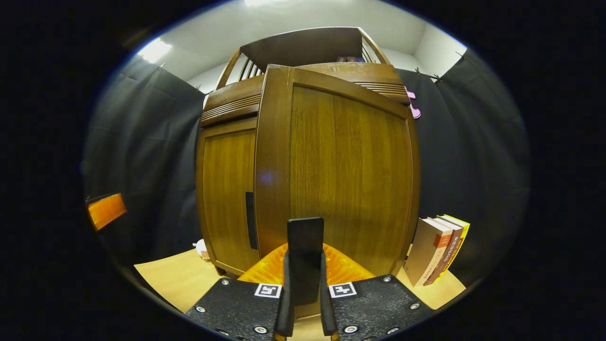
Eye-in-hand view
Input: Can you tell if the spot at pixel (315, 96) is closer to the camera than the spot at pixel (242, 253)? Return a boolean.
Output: True
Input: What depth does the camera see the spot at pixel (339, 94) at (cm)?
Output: 18.5
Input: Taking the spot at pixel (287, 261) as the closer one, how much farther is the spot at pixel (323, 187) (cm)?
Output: 7.8
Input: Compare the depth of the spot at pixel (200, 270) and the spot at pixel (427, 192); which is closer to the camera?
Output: spot at pixel (200, 270)
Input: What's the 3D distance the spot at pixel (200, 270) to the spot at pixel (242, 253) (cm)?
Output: 39.4
